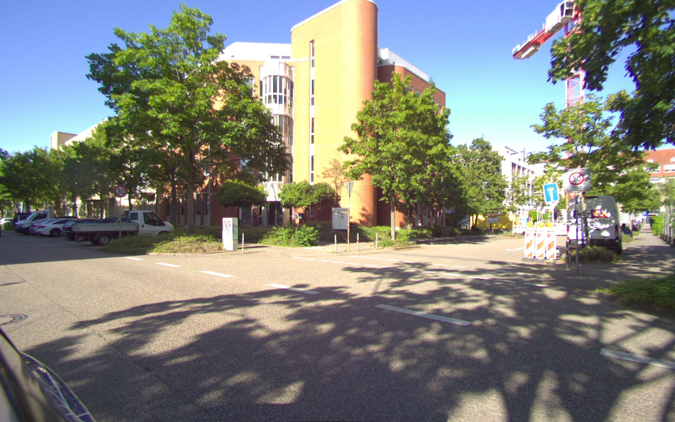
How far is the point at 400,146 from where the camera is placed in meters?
20.1

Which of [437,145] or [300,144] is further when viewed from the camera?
[300,144]

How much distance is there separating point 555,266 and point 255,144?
1258 cm

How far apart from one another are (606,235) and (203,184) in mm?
28338

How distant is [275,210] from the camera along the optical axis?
1303 inches

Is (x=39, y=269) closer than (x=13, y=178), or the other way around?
(x=39, y=269)

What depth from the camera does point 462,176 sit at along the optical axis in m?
26.1

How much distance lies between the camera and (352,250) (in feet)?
54.8

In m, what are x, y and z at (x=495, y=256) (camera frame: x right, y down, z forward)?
(7.23, 1.99, 15.54)

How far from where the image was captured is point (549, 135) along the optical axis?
1523 cm

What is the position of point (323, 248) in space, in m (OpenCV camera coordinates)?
(-0.46, 1.90, 17.80)

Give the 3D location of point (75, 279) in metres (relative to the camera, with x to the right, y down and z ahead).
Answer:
(-6.08, 1.59, 8.29)

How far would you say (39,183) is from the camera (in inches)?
1746

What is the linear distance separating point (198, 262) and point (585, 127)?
16387 mm

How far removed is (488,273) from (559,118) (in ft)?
27.9

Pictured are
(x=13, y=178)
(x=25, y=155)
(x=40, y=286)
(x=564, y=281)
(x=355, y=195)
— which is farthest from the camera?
(x=25, y=155)

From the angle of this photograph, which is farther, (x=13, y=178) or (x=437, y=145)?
(x=13, y=178)

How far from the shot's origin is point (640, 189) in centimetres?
2946

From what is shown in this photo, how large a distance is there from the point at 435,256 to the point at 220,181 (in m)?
24.1

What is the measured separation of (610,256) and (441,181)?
48.9ft

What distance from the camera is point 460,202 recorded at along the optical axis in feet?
100

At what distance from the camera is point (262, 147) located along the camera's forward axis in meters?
18.3

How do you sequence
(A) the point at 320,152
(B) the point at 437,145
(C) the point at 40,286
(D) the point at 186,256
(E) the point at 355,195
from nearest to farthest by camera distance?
(C) the point at 40,286 < (D) the point at 186,256 < (B) the point at 437,145 < (E) the point at 355,195 < (A) the point at 320,152
